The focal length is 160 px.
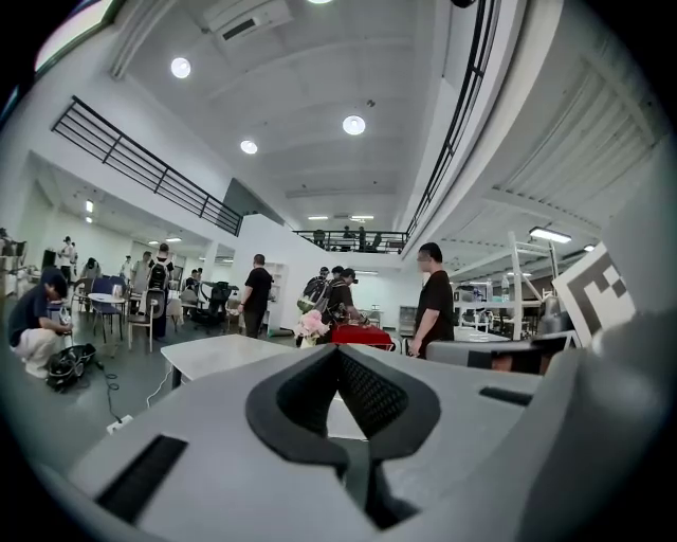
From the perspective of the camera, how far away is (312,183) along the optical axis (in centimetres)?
650.8

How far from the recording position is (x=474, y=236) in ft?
9.324

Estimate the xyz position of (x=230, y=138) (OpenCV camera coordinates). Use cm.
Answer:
(-351.9, -434.1, 380.8)

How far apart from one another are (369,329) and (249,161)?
6.751m

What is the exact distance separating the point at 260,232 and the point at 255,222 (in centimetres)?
50.6

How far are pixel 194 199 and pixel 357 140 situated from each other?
516.6cm

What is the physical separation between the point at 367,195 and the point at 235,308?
22.400 feet

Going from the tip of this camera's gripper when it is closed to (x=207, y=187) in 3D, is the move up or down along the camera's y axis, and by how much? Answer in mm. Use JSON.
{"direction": "up", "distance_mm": 2516}

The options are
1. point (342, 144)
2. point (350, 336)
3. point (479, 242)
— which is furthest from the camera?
point (342, 144)

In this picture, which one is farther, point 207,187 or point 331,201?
point 331,201

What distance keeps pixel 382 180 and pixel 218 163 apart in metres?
6.031

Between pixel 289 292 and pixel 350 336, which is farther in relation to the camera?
pixel 289 292

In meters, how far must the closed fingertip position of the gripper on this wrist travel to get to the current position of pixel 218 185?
6.166

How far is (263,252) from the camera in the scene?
446.7cm

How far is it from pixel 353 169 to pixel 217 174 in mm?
4824

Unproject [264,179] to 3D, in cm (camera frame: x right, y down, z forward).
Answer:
(-299.7, -376.7, 587.7)

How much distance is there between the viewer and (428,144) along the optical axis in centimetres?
301.8

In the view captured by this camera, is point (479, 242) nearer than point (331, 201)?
Yes

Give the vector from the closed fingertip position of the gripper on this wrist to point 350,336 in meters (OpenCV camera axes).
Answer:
(0.155, 0.717, 1.637)

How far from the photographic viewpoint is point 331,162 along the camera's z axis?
17.439 feet

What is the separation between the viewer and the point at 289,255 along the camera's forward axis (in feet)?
14.188

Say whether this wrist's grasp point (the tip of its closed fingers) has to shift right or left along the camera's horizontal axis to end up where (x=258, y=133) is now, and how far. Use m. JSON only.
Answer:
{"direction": "left", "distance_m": 2.525}

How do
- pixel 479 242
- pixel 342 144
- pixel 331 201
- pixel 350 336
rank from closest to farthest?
pixel 350 336
pixel 479 242
pixel 342 144
pixel 331 201

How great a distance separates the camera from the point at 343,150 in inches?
186.95

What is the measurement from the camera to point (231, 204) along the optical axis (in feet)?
15.611

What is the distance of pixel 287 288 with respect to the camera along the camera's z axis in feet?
13.391

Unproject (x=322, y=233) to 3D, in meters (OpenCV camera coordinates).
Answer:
(-0.566, -1.408, 6.197)
